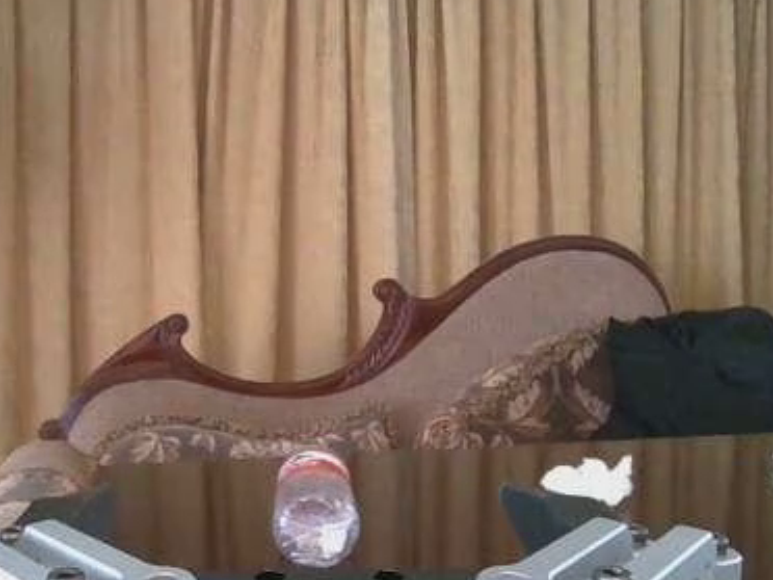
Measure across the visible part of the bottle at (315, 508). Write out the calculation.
Actual size ≈ 6.5 cm
Edges: (273, 508), (358, 508)
Size in pixels = 358 − 273 = 85 px
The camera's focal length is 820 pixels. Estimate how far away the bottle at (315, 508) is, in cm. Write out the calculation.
Distance from the camera = focal length × actual size ÷ size in pixels = 820 × 6.5 ÷ 85 = 62.7 cm
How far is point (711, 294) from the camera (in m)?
2.807
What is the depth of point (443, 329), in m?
2.161
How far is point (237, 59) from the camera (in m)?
2.599
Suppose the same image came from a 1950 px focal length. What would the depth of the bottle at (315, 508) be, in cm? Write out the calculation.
Distance from the camera = focal length × actual size ÷ size in pixels = 1950 × 6.5 ÷ 85 = 149.1 cm
